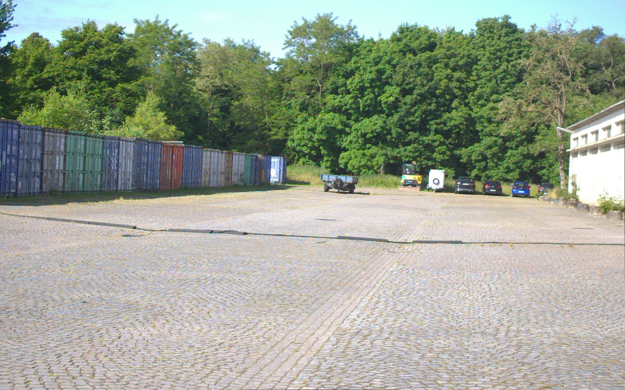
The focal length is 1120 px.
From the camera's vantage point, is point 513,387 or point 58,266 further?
point 58,266

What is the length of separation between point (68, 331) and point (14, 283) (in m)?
3.64

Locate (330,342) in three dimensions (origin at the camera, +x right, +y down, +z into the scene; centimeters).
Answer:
(19, 137, 1019)

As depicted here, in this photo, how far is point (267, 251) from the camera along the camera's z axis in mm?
20767

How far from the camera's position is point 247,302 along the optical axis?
12.7 metres

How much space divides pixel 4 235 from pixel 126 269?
22.4 ft

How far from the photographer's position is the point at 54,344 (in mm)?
8977

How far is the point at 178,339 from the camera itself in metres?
9.65

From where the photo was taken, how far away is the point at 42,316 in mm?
10508

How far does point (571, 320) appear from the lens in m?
12.2

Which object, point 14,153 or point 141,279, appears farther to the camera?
point 14,153

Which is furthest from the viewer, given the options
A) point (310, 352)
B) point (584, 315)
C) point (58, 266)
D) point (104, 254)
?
point (104, 254)

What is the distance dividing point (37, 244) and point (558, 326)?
11548mm

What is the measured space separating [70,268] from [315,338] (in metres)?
6.01

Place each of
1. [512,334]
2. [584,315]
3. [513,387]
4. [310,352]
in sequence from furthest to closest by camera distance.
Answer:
[584,315]
[512,334]
[310,352]
[513,387]

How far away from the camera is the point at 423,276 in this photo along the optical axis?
57.1 feet

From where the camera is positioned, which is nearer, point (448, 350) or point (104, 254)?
point (448, 350)

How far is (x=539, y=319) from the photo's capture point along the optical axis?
12268mm

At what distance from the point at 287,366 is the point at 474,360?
5.27 feet

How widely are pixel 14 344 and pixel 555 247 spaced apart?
18678 millimetres

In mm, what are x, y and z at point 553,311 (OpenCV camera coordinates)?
(2851, 1403, 13098)

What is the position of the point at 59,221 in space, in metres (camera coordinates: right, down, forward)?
(-6.06, 0.73, 26.91)

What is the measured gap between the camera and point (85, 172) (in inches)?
1764
